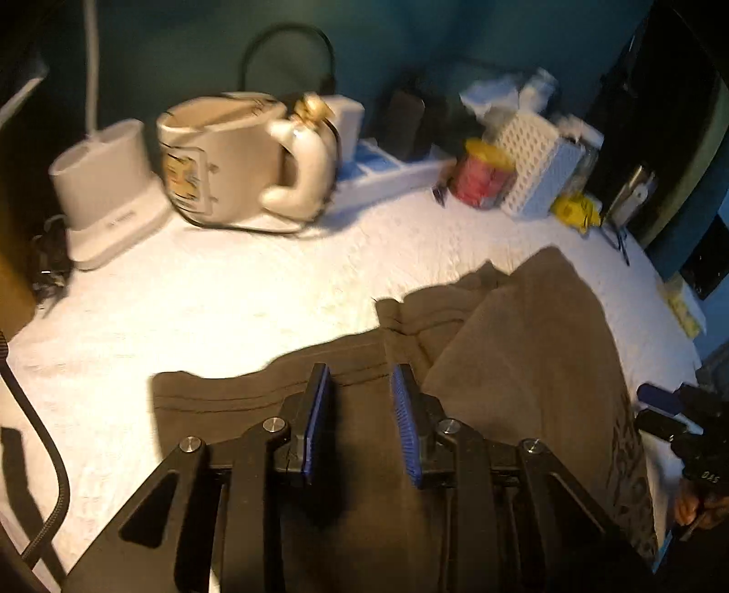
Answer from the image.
spatial distance the spot at pixel 572,416 to the dark olive-brown garment at 524,347	2.3 in
3D distance between the cream mug at 228,155 and the spot at pixel 493,277	8.0 in
3D dist the spot at pixel 268,75 to the spot at pixel 343,400	9.9 in
straight-line distance the spot at pixel 292,125 to the spot at pixel 351,217	3.6 in
